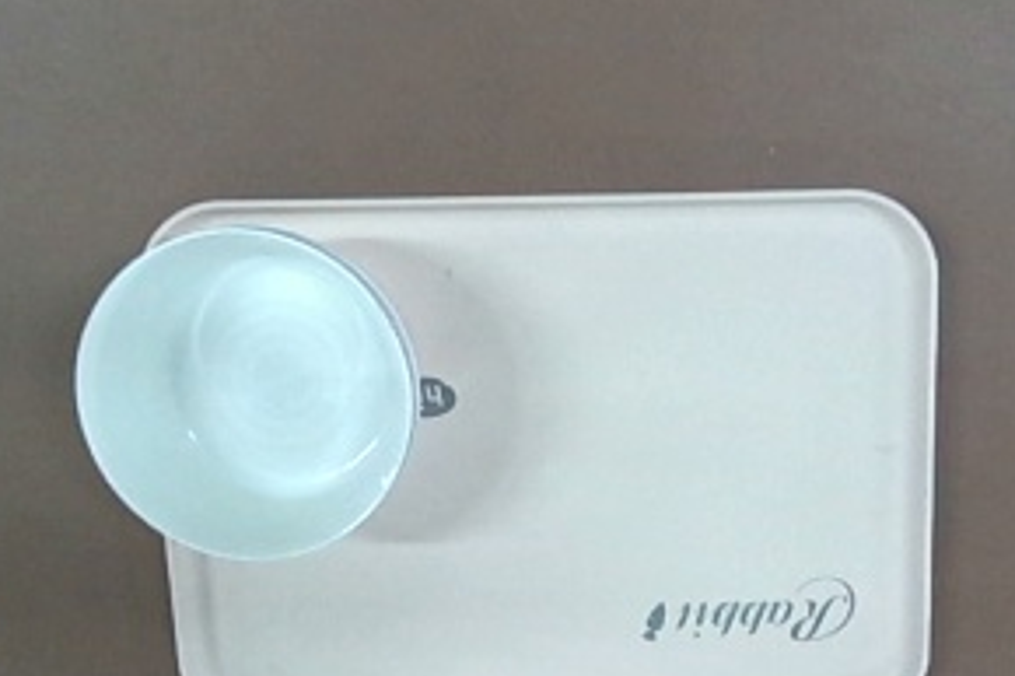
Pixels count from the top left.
Would swinging the camera right bring the bowl at (246, 387) closer to the middle of the image?
no
Where would you grab the tray at (680, 464), its left or right side, to pull it in toward the middle of the image?
left
